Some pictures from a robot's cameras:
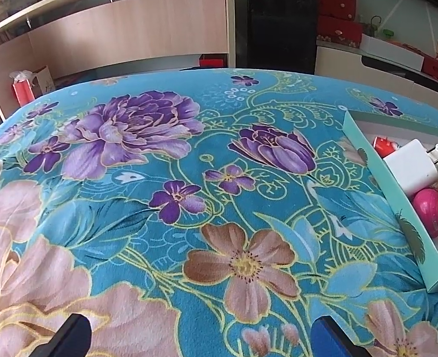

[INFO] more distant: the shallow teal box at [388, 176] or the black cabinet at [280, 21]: The black cabinet.
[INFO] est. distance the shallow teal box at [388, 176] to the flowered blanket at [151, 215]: 21.6 cm.
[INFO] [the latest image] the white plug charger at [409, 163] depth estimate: 19.3 cm.
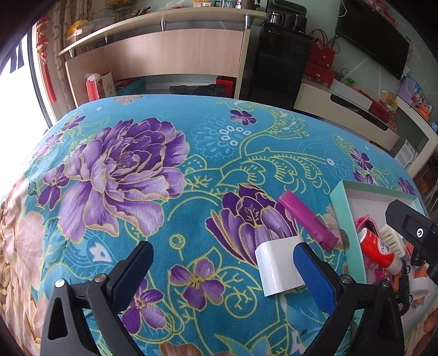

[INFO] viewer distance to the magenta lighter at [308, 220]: 15.5 cm.
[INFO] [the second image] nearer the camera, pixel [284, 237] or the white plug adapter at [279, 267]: The white plug adapter at [279, 267].
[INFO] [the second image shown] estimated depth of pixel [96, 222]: 13.5 cm.
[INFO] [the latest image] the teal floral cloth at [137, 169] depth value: 18.0 cm.
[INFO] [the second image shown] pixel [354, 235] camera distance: 12.4 cm.
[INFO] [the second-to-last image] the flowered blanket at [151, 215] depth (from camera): 20.2 cm.
